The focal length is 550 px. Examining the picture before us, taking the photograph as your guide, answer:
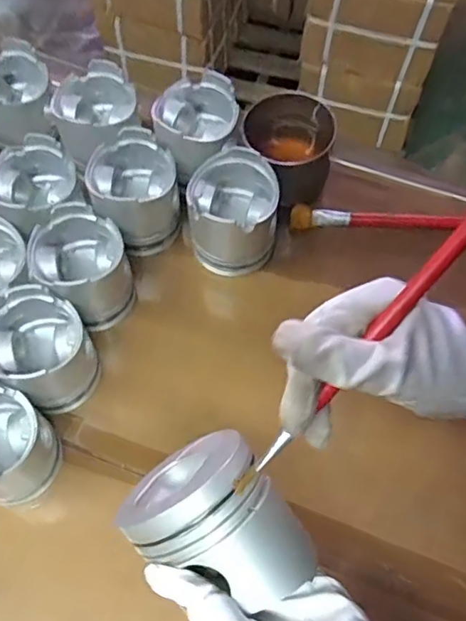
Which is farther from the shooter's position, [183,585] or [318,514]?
[318,514]

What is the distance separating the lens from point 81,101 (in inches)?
26.86

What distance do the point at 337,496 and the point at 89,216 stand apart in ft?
1.184

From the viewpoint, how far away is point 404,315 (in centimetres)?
27.2

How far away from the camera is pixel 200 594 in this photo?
278 mm

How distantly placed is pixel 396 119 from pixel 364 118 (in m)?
0.097

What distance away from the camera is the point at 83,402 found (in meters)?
0.548

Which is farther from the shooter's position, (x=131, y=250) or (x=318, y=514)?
(x=131, y=250)

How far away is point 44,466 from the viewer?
488 millimetres

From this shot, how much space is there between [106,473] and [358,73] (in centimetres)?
140.3

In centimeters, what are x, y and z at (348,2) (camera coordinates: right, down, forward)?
(27.2, -69.9, 144.5)

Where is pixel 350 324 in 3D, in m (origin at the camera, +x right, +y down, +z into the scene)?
(0.058, 0.010, 0.274)

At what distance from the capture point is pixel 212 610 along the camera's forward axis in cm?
27.3

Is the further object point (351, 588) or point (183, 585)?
point (351, 588)

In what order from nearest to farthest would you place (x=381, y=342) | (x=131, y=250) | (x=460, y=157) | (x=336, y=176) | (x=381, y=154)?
(x=381, y=342), (x=131, y=250), (x=336, y=176), (x=381, y=154), (x=460, y=157)

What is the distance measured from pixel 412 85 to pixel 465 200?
1.058 metres

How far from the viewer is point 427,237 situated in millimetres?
640

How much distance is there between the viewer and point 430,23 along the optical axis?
1.458 meters

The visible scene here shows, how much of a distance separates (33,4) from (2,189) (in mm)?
1384

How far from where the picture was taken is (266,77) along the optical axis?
1917 millimetres

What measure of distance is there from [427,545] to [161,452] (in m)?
0.263

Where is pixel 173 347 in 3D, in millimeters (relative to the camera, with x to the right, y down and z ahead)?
(-63, 46, 594)

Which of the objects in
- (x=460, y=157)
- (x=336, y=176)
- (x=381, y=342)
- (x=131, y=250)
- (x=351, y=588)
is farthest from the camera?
(x=460, y=157)
